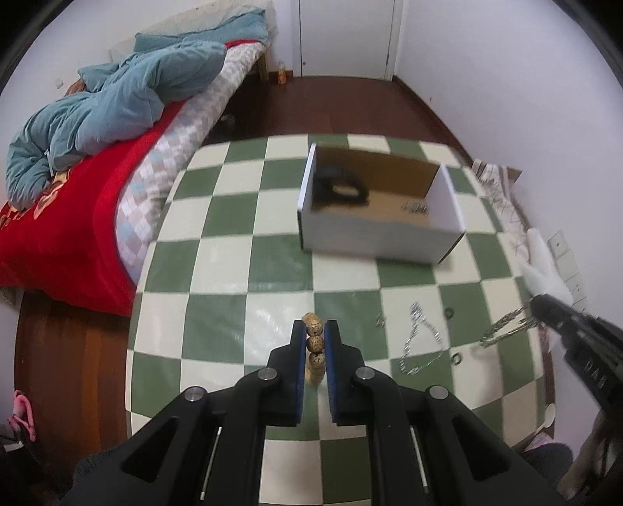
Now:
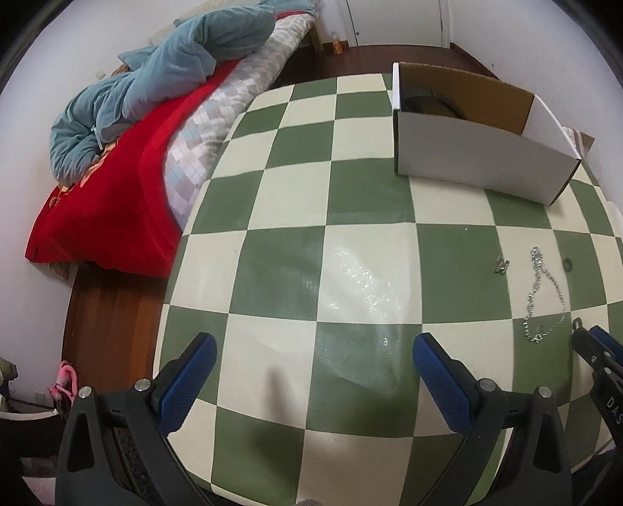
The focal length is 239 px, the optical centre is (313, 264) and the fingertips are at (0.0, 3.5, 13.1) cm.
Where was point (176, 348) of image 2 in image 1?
[142, 385]
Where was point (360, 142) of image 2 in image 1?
[278, 216]
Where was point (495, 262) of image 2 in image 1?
[376, 318]
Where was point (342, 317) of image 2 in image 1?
[261, 361]
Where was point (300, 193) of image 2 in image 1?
[228, 264]
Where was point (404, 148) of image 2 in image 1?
[307, 234]
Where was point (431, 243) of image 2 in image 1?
[325, 306]
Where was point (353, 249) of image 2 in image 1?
[267, 312]
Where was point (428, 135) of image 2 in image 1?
[325, 226]
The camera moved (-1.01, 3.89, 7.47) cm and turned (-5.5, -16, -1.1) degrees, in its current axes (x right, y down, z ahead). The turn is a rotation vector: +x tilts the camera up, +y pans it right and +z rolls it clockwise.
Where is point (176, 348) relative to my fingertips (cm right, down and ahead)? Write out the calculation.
In image 1: (142, 385)
Lens distortion: too large to triangulate
Depth ≈ 18.6 cm
Right of the camera ≈ -12.7 cm
Down from the camera ≈ 7.8 cm
From the fingertips = (right, down, depth) - fingertips = (-12.7, 7.8, 18.6) - (0.0, 3.5, 13.1) = (-12.7, 4.3, 5.5) cm
Between the fingers? no
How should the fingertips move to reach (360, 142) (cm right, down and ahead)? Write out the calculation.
In image 1: (278, 216)
Lens distortion: too large to triangulate
Depth ≈ 23.2 cm
Right of the camera ≈ 5.1 cm
Down from the camera ≈ -13.3 cm
From the fingertips = (right, down, depth) - fingertips = (5.1, -13.3, 23.2) - (0.0, 3.5, 13.1) = (5.1, -16.8, 10.1) cm
Between the fingers? no
